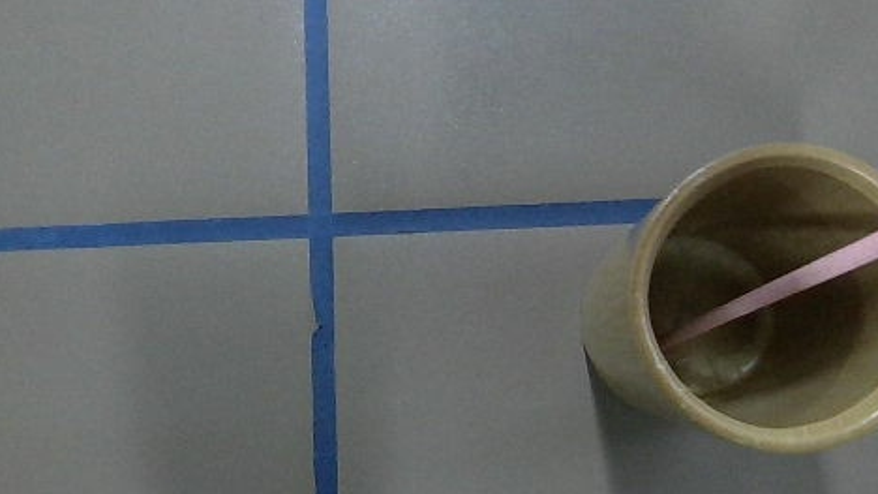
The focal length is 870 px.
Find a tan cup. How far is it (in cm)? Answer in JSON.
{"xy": [811, 372], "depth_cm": 29.2}
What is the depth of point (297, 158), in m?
0.373
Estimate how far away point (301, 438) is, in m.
0.364
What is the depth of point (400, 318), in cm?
36.6
